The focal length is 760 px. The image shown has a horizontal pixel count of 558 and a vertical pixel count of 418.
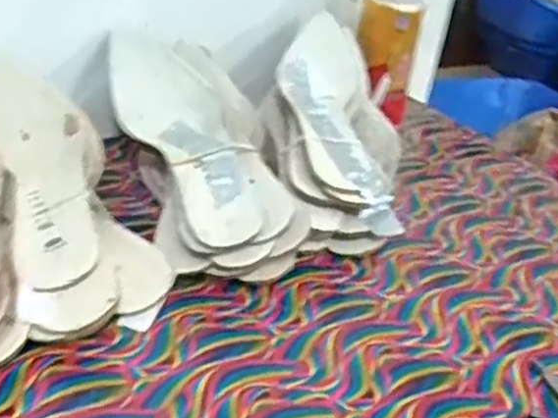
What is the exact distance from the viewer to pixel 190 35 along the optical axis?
1835 millimetres

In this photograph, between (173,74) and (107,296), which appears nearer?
(107,296)

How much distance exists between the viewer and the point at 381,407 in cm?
47.3

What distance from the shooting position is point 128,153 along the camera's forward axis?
0.711 meters

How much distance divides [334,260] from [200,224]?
0.413ft

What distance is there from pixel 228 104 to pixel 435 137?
0.300m

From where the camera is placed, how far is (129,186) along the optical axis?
2.272ft

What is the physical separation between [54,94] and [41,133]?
0.172 ft

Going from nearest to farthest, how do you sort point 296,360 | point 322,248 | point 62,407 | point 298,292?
point 62,407 → point 296,360 → point 298,292 → point 322,248

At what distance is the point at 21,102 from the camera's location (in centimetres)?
62.1

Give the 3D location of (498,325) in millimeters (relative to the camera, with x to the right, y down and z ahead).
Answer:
(165, 87, 565)

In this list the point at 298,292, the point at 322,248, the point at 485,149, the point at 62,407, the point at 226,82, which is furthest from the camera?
the point at 485,149

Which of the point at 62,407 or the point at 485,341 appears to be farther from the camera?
the point at 485,341

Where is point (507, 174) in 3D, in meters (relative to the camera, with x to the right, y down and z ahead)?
(0.243, -0.037, 0.805)

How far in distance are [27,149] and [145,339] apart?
188mm

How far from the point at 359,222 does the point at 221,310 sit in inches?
5.77

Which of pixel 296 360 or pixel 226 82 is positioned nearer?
pixel 296 360

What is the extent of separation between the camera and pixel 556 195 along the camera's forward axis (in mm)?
771

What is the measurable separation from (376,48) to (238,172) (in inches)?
11.40

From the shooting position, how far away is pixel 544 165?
194.6 cm

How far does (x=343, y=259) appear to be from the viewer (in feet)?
2.028

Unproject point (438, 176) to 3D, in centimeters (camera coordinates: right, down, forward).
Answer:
(16.5, -3.4, 78.3)

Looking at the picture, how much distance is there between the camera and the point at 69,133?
58.8 cm
